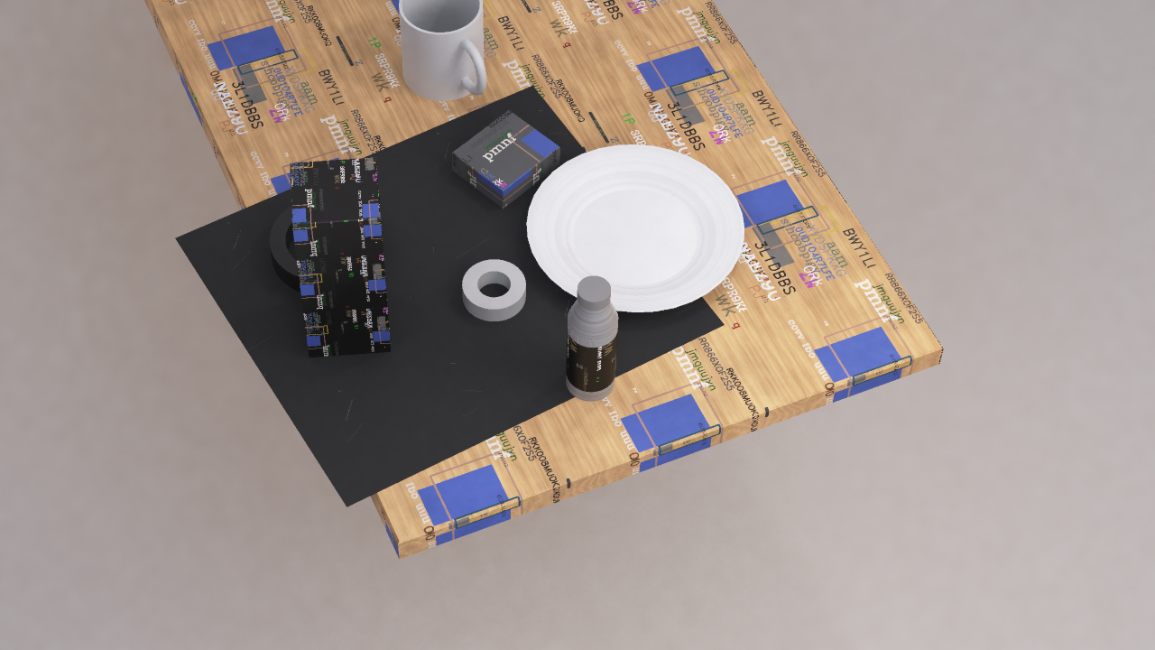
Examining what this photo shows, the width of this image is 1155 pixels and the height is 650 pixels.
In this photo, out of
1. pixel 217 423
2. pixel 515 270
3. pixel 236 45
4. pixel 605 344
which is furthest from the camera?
pixel 217 423

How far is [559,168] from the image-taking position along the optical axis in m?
2.247

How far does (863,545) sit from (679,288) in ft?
2.298

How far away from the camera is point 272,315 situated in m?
2.154

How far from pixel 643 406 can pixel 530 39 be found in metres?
0.485

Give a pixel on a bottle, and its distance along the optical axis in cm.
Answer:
(592,341), 202.7 cm

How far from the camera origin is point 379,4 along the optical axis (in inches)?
94.87

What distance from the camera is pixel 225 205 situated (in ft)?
10.023

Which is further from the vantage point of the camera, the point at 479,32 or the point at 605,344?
the point at 479,32

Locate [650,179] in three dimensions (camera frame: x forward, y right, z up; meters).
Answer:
(2.256, 0.073, 0.146)

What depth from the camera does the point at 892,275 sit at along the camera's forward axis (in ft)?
7.215

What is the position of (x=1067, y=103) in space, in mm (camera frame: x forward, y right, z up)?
(3198, 695, 314)

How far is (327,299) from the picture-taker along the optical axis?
2056 millimetres

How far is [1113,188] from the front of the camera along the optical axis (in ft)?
10.183

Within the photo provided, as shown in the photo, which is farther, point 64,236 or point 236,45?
point 64,236

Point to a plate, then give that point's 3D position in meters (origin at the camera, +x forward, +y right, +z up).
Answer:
[636,226], at (2.225, 0.058, 0.097)

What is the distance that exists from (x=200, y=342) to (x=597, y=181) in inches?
33.49

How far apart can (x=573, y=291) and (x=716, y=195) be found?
18.9 cm

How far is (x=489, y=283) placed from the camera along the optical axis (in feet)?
7.156
